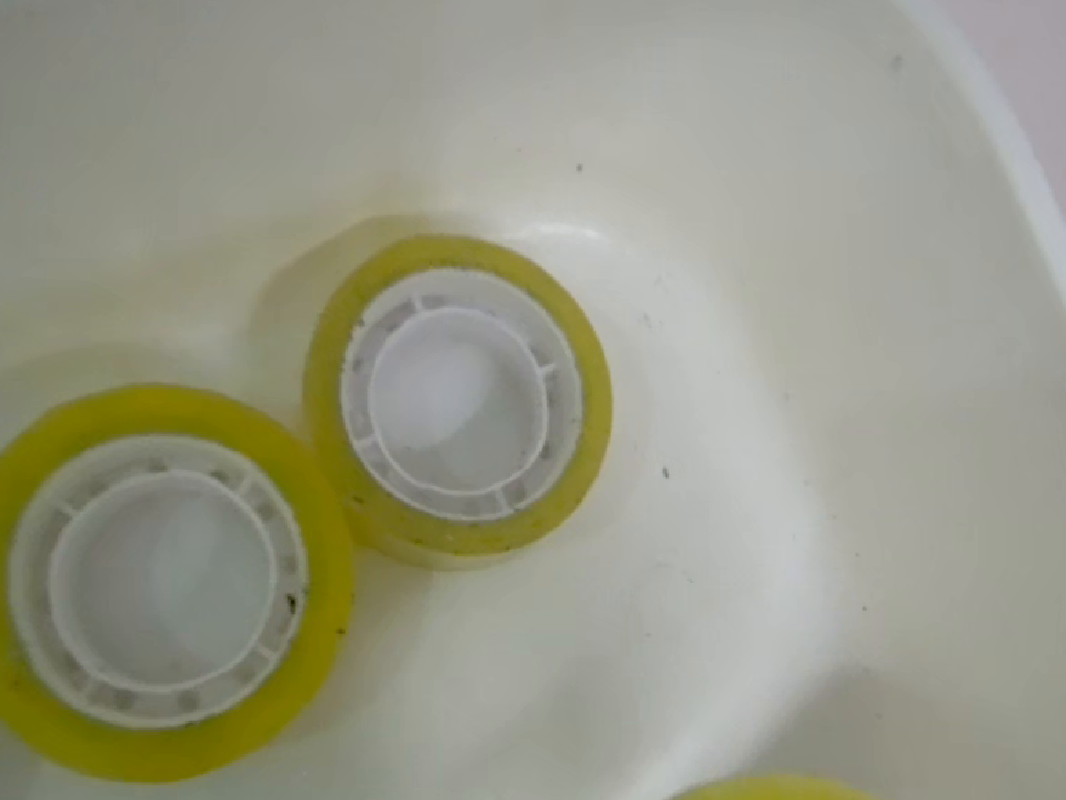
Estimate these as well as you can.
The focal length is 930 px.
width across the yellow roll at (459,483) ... 4.8 centimeters
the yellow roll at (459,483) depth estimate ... 15.0 centimeters
